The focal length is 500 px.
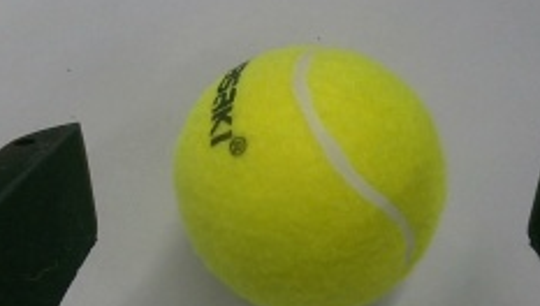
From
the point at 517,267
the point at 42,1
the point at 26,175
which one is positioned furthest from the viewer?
the point at 42,1

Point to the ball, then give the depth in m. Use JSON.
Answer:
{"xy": [309, 181], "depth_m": 0.095}

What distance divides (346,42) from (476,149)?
60 millimetres

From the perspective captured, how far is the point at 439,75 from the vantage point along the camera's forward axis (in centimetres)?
18.5

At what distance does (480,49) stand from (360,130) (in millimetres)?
119

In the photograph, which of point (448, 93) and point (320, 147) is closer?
point (320, 147)

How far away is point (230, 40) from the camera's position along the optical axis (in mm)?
181

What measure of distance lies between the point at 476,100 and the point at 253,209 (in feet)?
0.393

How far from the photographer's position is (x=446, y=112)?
0.179 meters

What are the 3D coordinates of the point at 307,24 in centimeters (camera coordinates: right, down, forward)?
(1.4, -4.7, 18.8)

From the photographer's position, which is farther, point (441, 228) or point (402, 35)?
point (402, 35)

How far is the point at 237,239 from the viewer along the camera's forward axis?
10.0cm

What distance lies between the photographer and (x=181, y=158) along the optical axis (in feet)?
0.364

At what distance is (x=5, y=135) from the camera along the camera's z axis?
157 millimetres

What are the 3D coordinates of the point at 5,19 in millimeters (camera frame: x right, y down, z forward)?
(-89, -44, 174)

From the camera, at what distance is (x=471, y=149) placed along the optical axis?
17.4 centimetres

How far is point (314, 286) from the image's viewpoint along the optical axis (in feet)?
0.331

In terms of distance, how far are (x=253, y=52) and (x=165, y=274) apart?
8.3 centimetres
